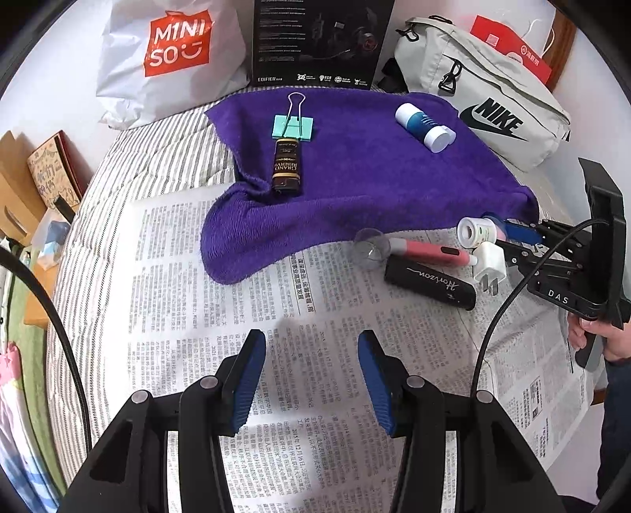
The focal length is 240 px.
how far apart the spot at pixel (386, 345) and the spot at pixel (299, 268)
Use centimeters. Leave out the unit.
7.9
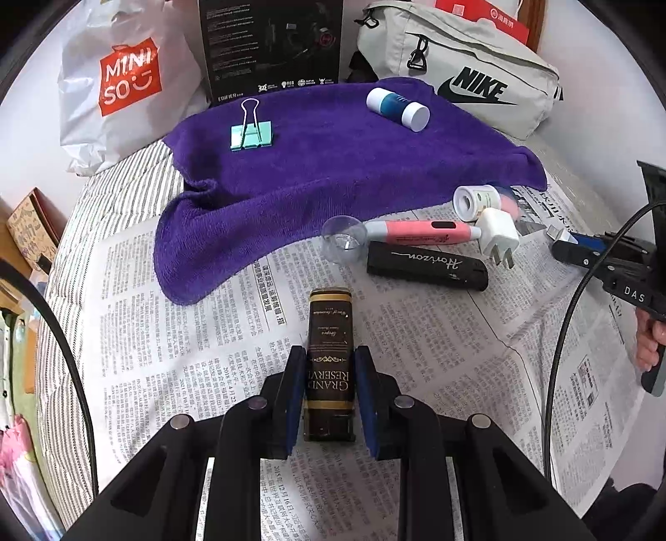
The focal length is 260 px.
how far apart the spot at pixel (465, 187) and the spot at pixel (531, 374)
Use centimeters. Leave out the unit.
14.1
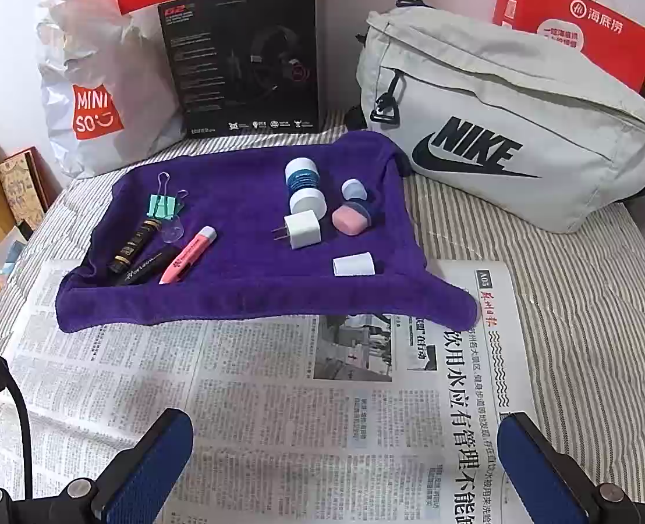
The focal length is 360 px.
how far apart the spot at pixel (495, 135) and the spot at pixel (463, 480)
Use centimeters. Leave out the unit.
32.4
